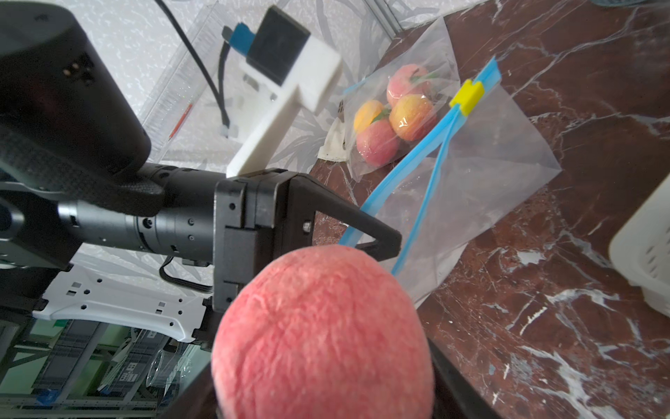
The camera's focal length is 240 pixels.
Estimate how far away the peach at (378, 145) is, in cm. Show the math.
True size ≈ 6.8 cm
Endpoints: (368, 126), (388, 162)
Apparent size = √((388 − 368)² + (162 − 126)²) = 41 px
Distance from the camera = focal length × true size / apparent size = 240 × 6.8 / 41 = 39.8 cm
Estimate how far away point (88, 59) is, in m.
0.099
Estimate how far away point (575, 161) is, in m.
0.238
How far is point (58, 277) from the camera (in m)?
0.313
